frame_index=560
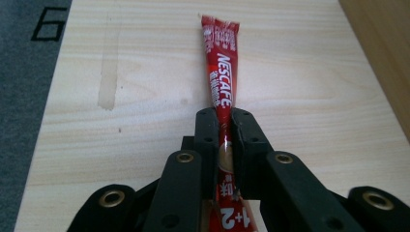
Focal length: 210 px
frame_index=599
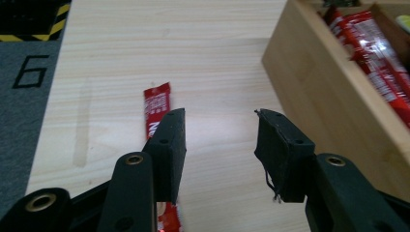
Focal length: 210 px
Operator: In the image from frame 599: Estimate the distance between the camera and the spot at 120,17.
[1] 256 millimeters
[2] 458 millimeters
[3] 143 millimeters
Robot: [1]
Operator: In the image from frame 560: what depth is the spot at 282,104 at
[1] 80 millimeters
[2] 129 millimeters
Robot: [2]
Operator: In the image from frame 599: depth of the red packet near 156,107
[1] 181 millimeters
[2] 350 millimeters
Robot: [1]
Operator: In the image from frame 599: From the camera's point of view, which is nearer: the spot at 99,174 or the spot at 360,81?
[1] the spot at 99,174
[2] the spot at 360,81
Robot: [2]
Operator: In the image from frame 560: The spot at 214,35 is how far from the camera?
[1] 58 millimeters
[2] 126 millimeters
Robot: [2]
